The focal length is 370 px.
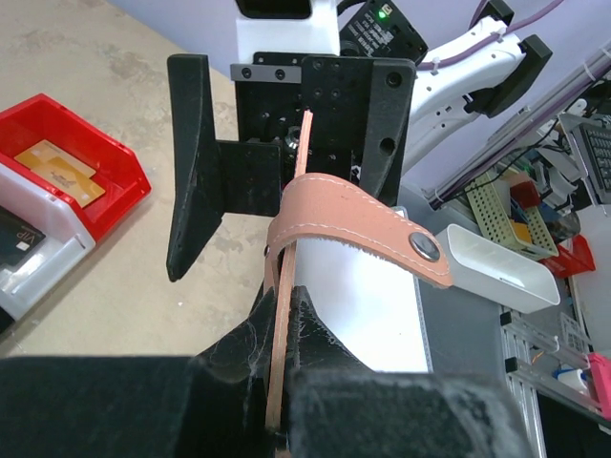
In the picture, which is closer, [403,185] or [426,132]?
[426,132]

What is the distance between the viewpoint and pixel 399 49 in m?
0.267

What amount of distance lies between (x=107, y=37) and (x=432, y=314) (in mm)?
849

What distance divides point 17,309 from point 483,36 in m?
0.586

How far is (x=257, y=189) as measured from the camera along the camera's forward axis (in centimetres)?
24.2

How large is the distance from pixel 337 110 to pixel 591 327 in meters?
3.227

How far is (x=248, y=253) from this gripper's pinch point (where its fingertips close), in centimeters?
48.4

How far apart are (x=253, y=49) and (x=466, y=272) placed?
27.29 inches

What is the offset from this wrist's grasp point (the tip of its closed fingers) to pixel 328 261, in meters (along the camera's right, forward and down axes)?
(0.017, 0.034, -0.010)

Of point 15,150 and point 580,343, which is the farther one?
point 580,343

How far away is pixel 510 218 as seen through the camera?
0.967 m

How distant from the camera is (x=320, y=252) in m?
0.182

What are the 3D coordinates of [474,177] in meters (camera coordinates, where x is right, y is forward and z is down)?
(0.393, 0.887, -0.130)

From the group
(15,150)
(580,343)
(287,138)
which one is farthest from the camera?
(580,343)

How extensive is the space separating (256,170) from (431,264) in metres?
0.165

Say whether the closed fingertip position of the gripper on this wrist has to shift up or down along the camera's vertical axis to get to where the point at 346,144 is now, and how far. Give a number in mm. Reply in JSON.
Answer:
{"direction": "up", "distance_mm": 76}

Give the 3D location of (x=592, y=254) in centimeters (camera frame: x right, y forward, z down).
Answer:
(222.5, 289.4, 17.4)

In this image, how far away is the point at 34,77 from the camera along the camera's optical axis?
595 mm

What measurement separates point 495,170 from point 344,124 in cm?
97.7

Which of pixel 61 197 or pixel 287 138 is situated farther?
pixel 61 197

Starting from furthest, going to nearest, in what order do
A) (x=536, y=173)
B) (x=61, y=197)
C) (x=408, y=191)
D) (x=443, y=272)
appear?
1. (x=536, y=173)
2. (x=408, y=191)
3. (x=61, y=197)
4. (x=443, y=272)

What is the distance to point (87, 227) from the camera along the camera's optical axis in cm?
46.1

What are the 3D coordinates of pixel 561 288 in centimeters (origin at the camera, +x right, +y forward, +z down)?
(193.7, 282.9, 43.4)

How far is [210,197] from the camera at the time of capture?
220 mm

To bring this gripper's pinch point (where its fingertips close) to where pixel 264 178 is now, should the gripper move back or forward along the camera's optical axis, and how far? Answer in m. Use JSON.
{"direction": "forward", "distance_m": 0.089}

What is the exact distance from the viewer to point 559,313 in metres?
2.597

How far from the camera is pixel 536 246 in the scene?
3.138 feet
